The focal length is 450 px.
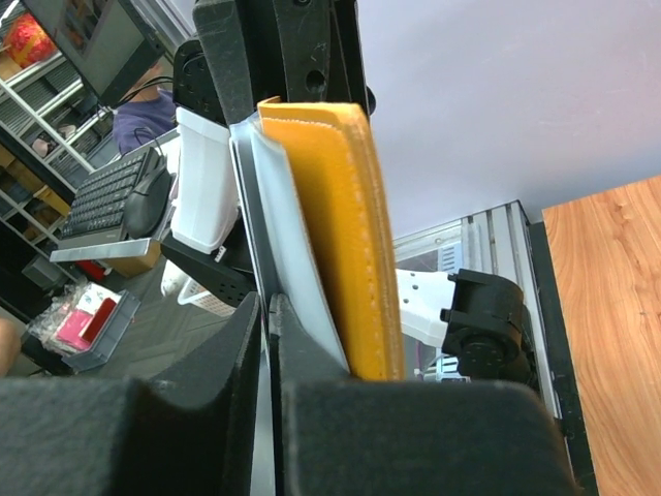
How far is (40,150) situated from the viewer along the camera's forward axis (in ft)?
12.533

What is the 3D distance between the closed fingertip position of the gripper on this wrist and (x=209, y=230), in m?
0.302

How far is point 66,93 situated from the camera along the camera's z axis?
3.933 meters

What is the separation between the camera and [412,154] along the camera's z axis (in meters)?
0.699

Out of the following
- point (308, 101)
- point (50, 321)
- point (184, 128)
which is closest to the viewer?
point (308, 101)

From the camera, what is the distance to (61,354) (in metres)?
3.244

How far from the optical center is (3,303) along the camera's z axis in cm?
339.2

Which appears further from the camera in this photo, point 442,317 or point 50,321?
point 50,321

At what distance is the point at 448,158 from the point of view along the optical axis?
69.4 centimetres

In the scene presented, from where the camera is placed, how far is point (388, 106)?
0.651 meters

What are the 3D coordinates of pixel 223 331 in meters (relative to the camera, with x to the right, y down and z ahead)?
(-0.026, 0.020, 0.105)

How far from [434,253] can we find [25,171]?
445.9 cm

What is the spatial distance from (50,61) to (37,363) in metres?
2.655

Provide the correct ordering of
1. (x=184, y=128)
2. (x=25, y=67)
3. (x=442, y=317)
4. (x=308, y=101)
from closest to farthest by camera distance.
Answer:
(x=308, y=101) < (x=184, y=128) < (x=442, y=317) < (x=25, y=67)

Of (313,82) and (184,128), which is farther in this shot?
(184,128)

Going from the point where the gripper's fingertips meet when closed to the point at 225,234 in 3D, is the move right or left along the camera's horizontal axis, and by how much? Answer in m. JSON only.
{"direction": "left", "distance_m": 0.087}

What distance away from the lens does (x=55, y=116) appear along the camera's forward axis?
12.774ft

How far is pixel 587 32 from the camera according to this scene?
54.7 cm

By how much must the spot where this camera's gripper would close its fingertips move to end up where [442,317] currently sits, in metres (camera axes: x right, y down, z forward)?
(0.125, 0.047, 0.281)

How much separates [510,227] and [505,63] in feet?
0.777

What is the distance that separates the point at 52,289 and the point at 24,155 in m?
1.315

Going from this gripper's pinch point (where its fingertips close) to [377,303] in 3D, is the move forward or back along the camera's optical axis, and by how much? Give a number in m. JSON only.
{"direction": "back", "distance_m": 0.037}

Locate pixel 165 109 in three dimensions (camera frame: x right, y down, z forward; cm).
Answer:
(-50.3, -42.3, 130.5)

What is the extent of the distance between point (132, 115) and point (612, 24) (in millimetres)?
1200

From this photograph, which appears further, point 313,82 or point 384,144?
point 384,144

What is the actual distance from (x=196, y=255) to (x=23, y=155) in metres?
4.323

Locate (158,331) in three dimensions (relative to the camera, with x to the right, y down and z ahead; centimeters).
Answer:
(-122.8, 59.4, 306.1)
